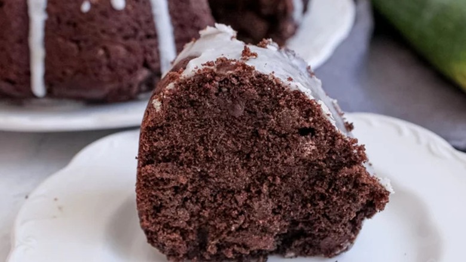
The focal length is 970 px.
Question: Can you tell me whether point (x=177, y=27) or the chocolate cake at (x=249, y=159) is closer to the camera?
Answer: the chocolate cake at (x=249, y=159)

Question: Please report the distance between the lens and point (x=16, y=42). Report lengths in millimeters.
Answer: 406 millimetres

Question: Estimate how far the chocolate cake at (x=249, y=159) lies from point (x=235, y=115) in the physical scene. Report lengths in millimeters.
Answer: 19 millimetres

